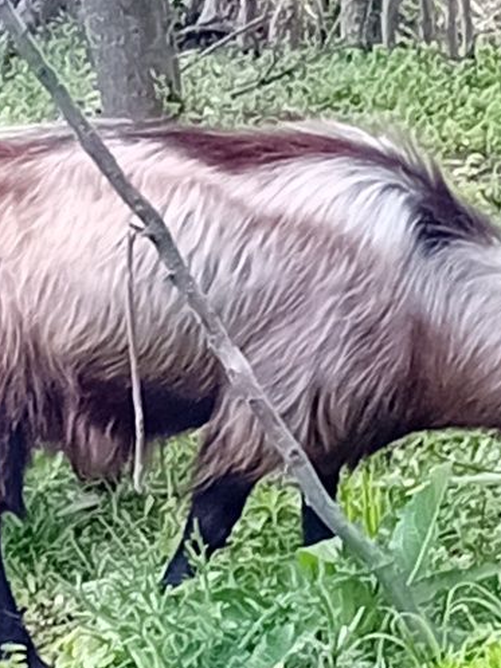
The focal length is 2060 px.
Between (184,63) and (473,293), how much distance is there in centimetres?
439

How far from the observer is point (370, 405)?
4.52 meters

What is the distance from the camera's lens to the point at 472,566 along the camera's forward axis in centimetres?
428

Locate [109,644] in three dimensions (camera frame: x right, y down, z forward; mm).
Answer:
(-283, 624, 4129)

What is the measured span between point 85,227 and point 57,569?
0.91 meters

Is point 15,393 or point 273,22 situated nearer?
point 15,393

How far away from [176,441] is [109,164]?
59.1 inches

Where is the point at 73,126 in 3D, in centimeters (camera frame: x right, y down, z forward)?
(-32, -38, 377)

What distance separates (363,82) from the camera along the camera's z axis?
7.79 meters

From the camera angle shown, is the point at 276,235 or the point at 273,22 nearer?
the point at 276,235

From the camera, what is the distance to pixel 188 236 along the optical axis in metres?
4.49

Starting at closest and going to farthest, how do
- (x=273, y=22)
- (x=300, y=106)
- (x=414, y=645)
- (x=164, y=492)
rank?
(x=414, y=645)
(x=164, y=492)
(x=300, y=106)
(x=273, y=22)

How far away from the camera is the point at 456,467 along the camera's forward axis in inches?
199

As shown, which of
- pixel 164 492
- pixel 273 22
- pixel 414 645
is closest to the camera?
pixel 414 645

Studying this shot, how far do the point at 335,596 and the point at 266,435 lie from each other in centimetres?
36

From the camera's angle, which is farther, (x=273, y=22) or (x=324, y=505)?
(x=273, y=22)

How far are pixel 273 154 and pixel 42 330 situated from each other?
643mm

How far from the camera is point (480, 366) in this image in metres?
4.55

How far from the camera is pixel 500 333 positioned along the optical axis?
14.8ft

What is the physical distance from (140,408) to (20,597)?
879mm

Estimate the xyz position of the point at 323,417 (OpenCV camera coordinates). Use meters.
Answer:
(0.16, 0.18, 4.50)

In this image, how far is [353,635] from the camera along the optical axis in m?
3.93

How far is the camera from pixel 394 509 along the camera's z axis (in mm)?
4702
